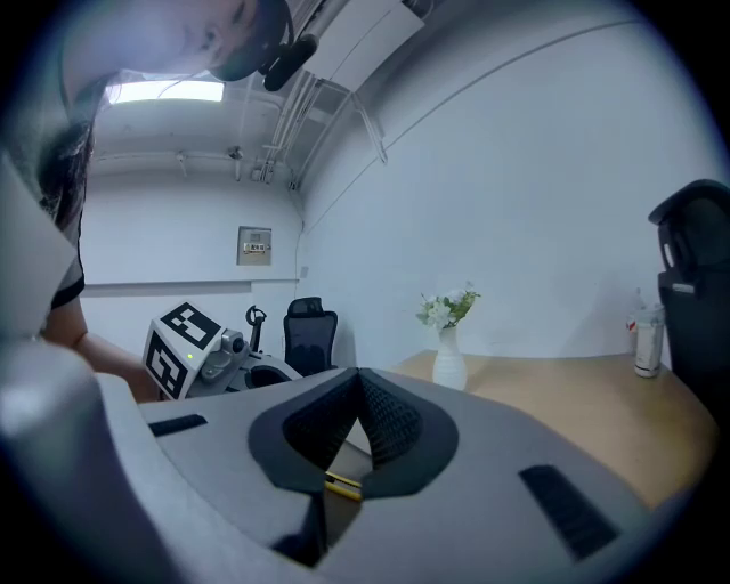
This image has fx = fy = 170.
(1) Camera-to-surface at (319, 186) range? In m, please. Answer in a sentence.
Solution: From the viewpoint of this photo, the surface at (319, 186) is 1.99 meters away.
(2) Please report the distance between the lens and the surface at (411, 161). In m, please. Answer in a sentence.
Solution: The depth at the surface at (411, 161) is 0.92 meters.
(3) whether the surface at (250, 316) is farther from the viewer than the surface at (234, 310)
Solution: no
(4) Tell me: the surface at (273, 286) or the surface at (341, 265), which is nearer the camera? Answer in a sentence.
Solution: Of the surface at (273, 286) and the surface at (341, 265), the shallower in depth is the surface at (341, 265).
